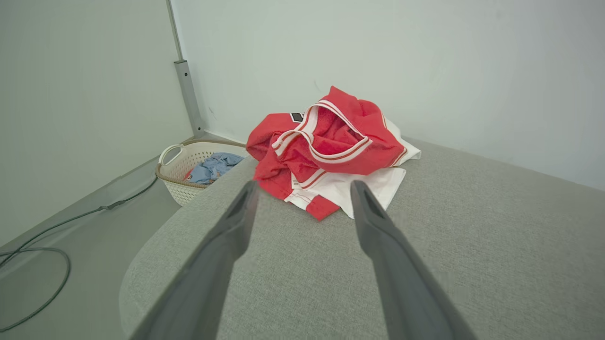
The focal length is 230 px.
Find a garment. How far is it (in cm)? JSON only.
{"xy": [331, 151], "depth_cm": 28.0}
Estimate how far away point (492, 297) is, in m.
0.207
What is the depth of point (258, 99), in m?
0.798
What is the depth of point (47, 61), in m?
0.515
